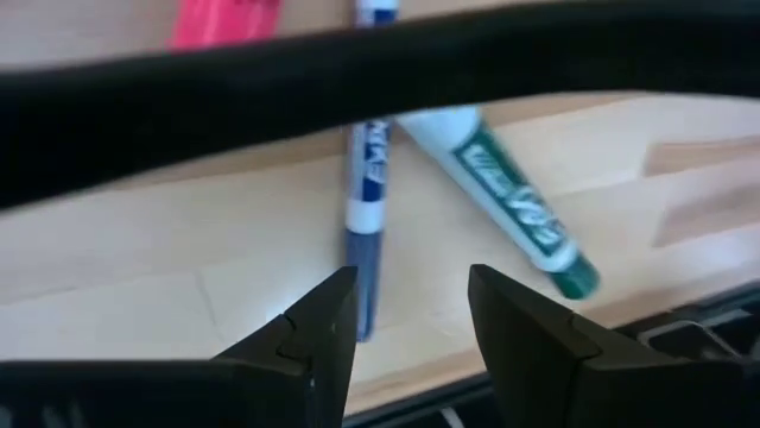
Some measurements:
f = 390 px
Do your fingertips sit right of the blue marker at (360, 195)?
[A] No [B] Yes
Answer: [B]
camera frame: the location of the green-capped marker at (449, 131) relative to the blue marker at (360, 195), as left/right, up/down, forward/back distances?
[A] 2.3 cm right / 1.6 cm up / 1.1 cm back [B] 2.3 cm left / 1.6 cm up / 1.1 cm back
Answer: [A]
